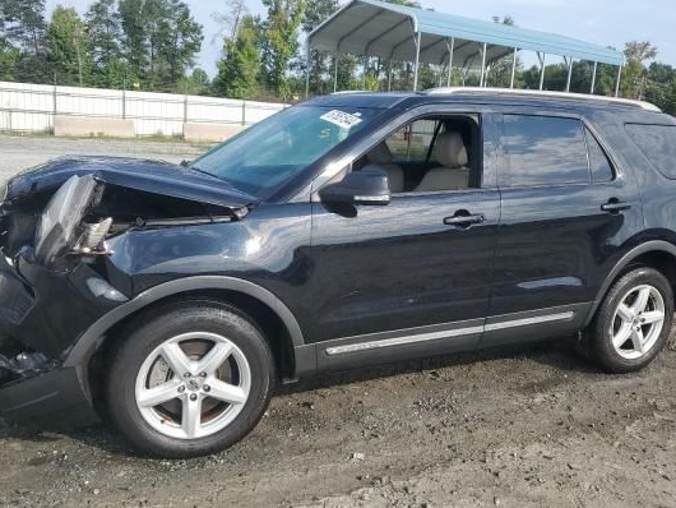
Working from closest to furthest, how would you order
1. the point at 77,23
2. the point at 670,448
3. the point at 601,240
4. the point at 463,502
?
the point at 463,502 < the point at 670,448 < the point at 601,240 < the point at 77,23

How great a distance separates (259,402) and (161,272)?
2.86 ft

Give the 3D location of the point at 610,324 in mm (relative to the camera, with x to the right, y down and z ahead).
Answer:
(1899, 494, 4558)

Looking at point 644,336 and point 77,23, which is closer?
point 644,336

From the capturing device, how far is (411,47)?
21705 millimetres

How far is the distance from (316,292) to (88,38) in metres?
61.9

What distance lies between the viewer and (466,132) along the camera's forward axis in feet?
13.6

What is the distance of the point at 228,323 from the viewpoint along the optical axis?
3.24 m

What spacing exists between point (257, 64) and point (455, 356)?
50.5 m

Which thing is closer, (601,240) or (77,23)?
(601,240)

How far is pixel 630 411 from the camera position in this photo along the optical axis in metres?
4.13

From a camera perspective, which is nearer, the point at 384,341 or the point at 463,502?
the point at 463,502

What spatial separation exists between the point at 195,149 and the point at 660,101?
52385 millimetres

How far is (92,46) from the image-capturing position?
197ft

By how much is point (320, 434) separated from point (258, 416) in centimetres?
42

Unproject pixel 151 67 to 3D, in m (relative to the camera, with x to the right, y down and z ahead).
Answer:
(-18.69, -18.68, 66.08)

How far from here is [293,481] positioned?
125 inches

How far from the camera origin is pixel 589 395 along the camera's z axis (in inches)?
172

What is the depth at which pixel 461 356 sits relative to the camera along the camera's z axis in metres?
4.89

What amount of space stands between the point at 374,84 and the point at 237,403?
137ft

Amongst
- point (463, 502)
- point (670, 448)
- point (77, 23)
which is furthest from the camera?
point (77, 23)

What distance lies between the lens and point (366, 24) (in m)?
20.4

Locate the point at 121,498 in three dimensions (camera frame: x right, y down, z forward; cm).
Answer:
(-98, 111, 296)
